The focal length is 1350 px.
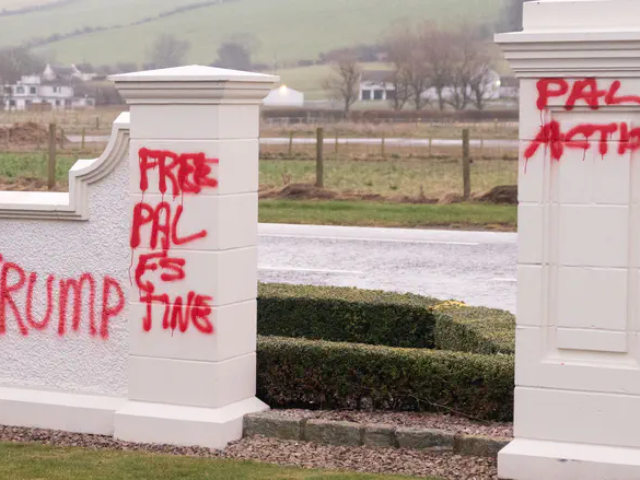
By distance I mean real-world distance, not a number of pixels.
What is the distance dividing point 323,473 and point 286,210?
649 inches

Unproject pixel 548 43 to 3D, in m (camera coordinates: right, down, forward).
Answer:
(1.08, -0.93, 6.35)

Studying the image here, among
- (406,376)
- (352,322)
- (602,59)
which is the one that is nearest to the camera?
(602,59)

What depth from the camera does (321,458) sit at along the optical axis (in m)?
7.09

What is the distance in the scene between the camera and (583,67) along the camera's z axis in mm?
6356

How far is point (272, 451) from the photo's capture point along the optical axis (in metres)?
7.29

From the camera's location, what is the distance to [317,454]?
716cm

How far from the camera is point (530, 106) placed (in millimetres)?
6518

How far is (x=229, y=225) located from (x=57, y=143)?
46576 millimetres

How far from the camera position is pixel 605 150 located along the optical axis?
6.40m

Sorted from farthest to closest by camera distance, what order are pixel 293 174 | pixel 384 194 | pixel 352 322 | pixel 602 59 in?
pixel 293 174
pixel 384 194
pixel 352 322
pixel 602 59

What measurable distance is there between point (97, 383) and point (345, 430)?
1613 mm

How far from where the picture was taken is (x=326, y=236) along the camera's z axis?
1959cm

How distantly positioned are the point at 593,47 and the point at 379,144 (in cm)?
4679

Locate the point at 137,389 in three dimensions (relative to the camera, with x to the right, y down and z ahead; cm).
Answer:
(-105, 86, 776)

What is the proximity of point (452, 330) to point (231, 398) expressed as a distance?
6.08ft

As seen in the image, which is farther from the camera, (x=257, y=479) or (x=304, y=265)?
(x=304, y=265)

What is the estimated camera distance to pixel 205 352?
7504 millimetres

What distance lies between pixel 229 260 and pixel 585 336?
210 cm

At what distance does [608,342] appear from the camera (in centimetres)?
645

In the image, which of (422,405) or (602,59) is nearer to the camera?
(602,59)

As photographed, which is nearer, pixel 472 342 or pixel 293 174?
pixel 472 342

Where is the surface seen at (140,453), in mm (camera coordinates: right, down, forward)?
(-972, 1155, 7291)
